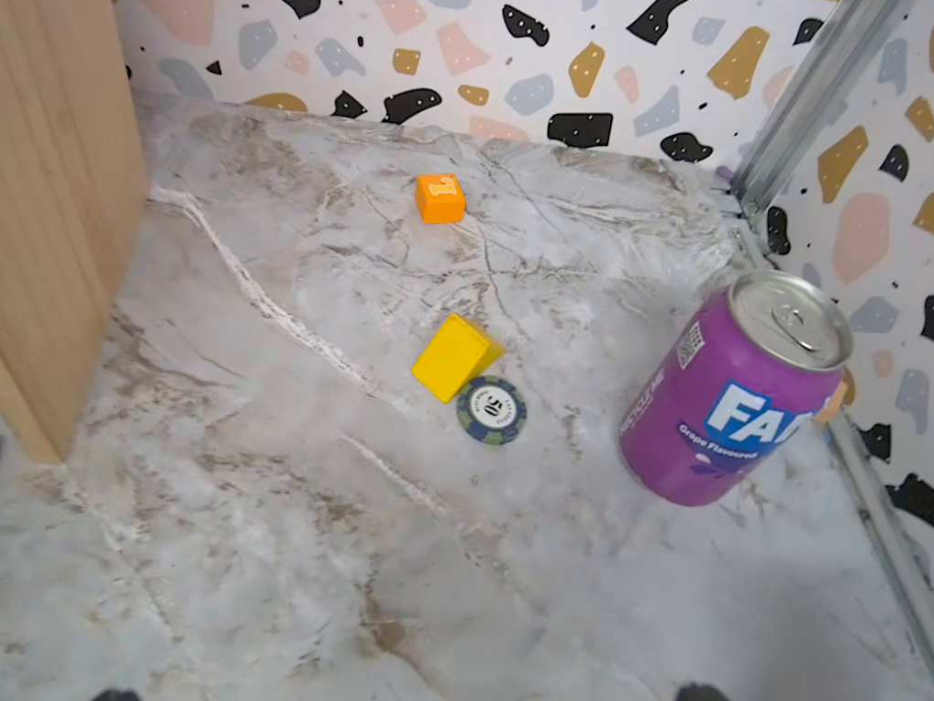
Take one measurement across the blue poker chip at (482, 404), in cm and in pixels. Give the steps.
True span ≈ 3.9 cm
Edge pixels: (462, 391), (521, 430)
Span in pixels = sqrt((521 - 462)^2 + (430 - 391)^2) = 71 px
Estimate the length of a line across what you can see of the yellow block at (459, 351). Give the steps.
True span ≈ 4.3 cm
Edge pixels: (426, 386), (480, 331)
Span in pixels = sqrt((480 - 426)^2 + (386 - 331)^2) = 77 px
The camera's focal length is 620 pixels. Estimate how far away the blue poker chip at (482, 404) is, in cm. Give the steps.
Distance = focal length * true span / span in pixels = 620 * 3.9 / 71 = 34.1 cm
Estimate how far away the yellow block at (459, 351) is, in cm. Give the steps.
Distance = focal length * true span / span in pixels = 620 * 4.3 / 77 = 34.6 cm
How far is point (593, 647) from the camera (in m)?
0.291
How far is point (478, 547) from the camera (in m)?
0.310
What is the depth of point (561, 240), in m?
0.454
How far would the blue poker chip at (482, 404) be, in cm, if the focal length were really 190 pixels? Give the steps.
Distance = focal length * true span / span in pixels = 190 * 3.9 / 71 = 10.4 cm
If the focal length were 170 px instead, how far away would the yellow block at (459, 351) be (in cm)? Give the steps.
Distance = focal length * true span / span in pixels = 170 * 4.3 / 77 = 9.5 cm
